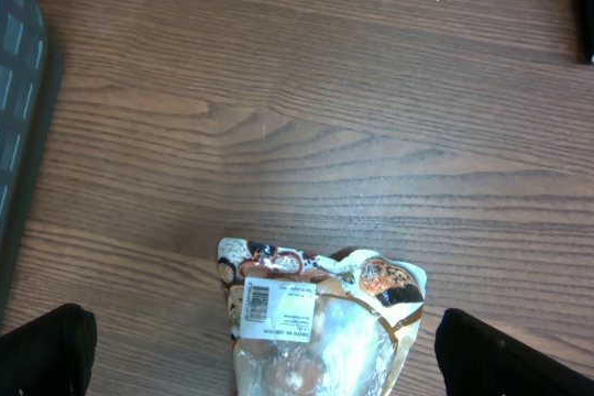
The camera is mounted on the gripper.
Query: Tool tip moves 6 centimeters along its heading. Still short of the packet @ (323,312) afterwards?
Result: Yes.
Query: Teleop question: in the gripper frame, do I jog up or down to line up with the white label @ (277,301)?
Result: Down.
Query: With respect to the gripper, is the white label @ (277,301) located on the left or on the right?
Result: Right.
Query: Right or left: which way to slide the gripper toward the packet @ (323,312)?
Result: Right.
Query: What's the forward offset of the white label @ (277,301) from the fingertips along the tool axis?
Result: Around 0.12 meters.
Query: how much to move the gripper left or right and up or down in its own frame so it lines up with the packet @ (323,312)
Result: Right by 0.04 meters / down by 0.11 meters.
